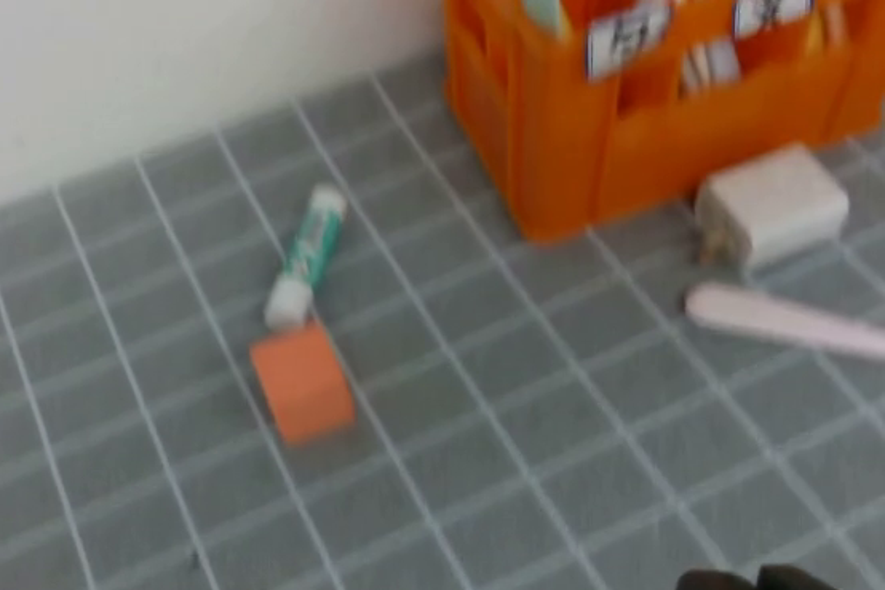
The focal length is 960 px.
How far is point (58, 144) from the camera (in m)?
0.560
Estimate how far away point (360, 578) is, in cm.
42.2
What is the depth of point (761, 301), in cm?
46.6
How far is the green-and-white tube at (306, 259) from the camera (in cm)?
49.2
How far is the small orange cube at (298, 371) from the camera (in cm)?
46.7
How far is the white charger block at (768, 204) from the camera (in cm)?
49.4
